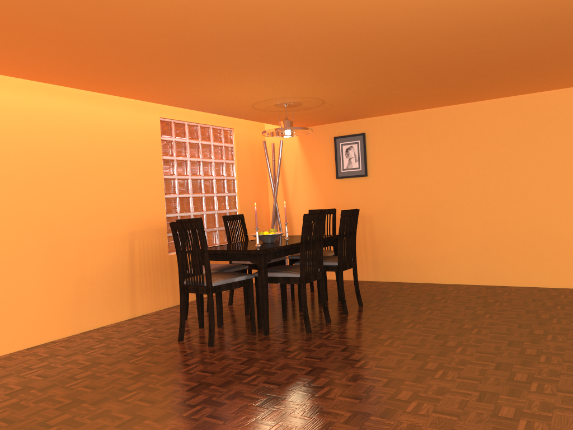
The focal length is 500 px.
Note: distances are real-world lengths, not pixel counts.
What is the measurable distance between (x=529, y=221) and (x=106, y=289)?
367cm

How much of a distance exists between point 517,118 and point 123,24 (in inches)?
141

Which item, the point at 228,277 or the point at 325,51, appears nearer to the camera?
the point at 325,51

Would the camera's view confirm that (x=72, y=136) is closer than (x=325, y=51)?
No

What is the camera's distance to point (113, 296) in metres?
3.97

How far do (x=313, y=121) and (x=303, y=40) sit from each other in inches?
103

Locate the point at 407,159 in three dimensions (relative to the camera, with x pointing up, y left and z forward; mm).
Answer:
(559, -1211, 4985)

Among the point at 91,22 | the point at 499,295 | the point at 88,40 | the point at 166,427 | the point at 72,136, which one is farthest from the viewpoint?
the point at 499,295

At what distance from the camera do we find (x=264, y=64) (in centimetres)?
297

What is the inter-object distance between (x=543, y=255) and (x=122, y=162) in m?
3.71

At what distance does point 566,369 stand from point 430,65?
6.37 feet

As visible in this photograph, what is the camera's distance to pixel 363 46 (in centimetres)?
273

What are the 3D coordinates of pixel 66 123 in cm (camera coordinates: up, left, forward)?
(68, 163, 368)

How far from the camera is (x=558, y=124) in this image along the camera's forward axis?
4.27 meters

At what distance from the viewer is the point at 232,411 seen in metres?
2.14

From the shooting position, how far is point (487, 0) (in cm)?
217

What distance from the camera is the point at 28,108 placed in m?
3.43

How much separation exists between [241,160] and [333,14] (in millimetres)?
3330

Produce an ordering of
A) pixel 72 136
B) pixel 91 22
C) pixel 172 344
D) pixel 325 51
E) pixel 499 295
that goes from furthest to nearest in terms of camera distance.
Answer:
pixel 499 295 → pixel 72 136 → pixel 172 344 → pixel 325 51 → pixel 91 22

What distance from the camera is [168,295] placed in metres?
4.47

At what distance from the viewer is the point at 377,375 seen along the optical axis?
2.47m

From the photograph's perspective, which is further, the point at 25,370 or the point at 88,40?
the point at 25,370

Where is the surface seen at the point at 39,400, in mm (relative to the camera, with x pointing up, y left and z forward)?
(-895, 1196, 2401)
